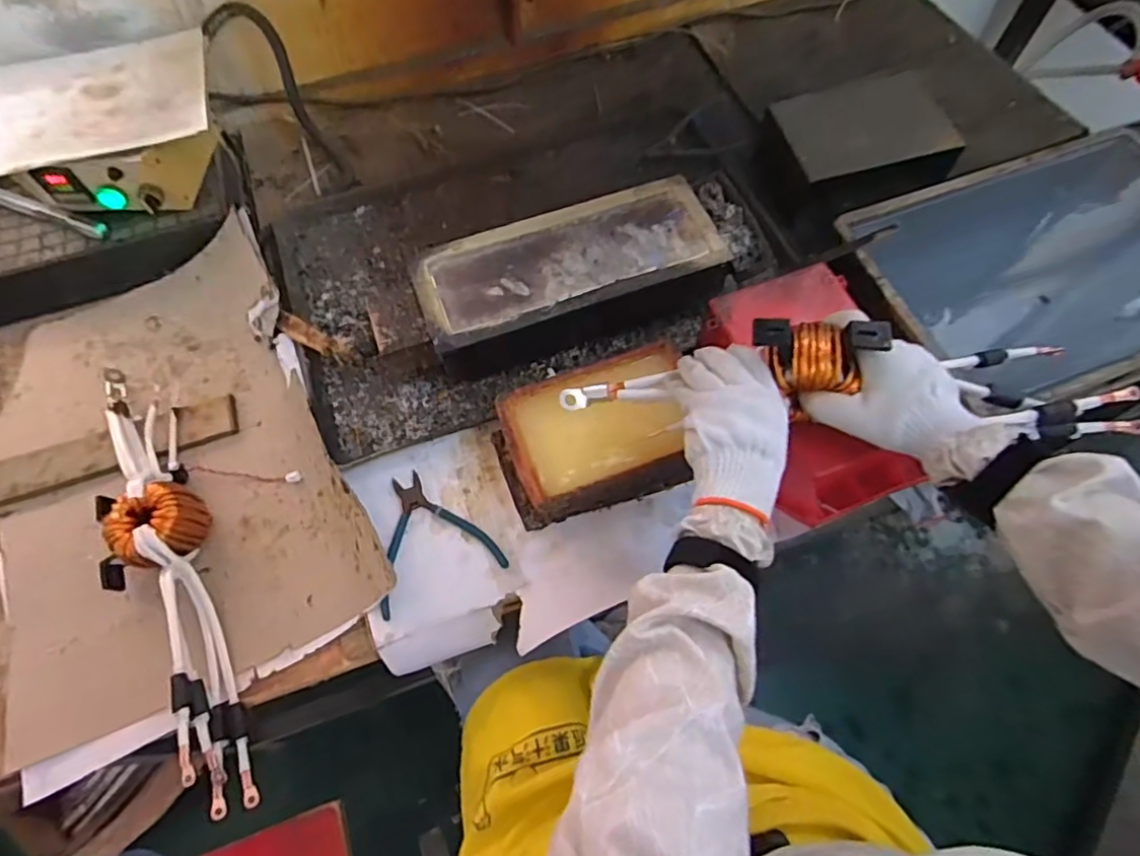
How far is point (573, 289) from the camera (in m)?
0.661
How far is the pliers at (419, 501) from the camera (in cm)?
61.9
